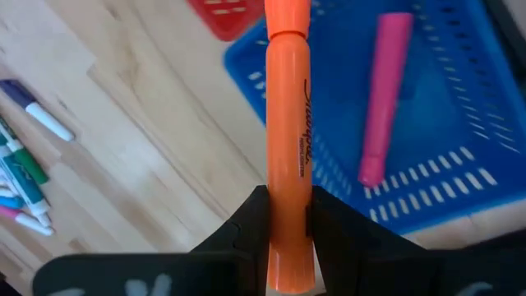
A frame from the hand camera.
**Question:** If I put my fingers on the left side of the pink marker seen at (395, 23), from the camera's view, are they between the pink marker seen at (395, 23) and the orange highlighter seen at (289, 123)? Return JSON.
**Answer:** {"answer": "yes"}

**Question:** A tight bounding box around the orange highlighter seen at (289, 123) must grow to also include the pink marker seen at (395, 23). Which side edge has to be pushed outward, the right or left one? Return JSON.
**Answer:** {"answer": "right"}

